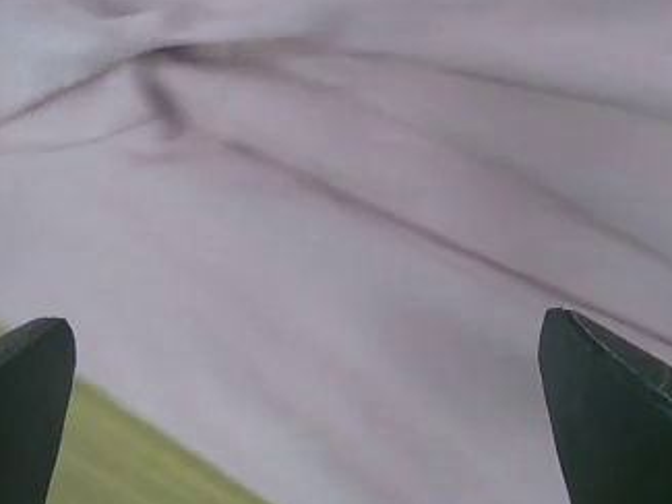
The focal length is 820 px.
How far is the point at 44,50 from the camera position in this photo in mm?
291

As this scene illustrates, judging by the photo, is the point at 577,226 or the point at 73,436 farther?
the point at 73,436

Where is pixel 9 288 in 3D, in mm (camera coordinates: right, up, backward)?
(-130, -14, -324)

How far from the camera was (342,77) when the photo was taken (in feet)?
0.810

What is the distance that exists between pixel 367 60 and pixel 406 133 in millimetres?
25

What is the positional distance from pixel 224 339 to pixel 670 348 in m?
0.144

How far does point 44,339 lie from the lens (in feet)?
0.437

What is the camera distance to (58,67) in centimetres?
29.0

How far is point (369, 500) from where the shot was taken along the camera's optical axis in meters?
0.275

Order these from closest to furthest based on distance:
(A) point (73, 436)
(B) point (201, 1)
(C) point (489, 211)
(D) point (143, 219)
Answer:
1. (C) point (489, 211)
2. (B) point (201, 1)
3. (D) point (143, 219)
4. (A) point (73, 436)

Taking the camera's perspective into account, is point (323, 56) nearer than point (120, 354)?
Yes

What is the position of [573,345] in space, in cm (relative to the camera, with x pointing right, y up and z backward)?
(3.8, -1.5, -13.0)

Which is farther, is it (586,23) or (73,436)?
(73,436)

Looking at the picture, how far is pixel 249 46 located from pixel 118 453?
0.543 feet

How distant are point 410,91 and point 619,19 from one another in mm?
61

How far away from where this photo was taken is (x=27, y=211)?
0.311 metres

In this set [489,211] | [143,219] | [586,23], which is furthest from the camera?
[143,219]

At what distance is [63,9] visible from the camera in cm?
28.4

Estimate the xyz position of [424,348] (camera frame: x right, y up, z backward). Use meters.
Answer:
(0.027, -0.030, -0.255)

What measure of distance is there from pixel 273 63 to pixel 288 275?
2.71 inches

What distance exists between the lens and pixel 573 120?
222 millimetres

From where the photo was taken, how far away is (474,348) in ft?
0.814

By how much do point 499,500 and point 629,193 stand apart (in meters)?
0.103
